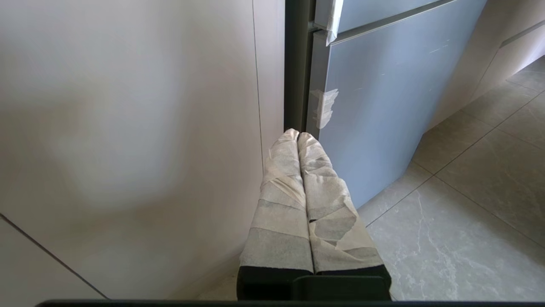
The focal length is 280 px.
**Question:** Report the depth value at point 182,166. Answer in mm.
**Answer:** 571

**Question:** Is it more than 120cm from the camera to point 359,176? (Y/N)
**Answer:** N

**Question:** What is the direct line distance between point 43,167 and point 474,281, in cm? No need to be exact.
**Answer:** 125

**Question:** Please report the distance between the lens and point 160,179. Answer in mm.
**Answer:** 559

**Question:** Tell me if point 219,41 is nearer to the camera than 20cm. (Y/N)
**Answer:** N

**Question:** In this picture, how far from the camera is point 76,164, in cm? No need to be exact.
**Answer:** 44

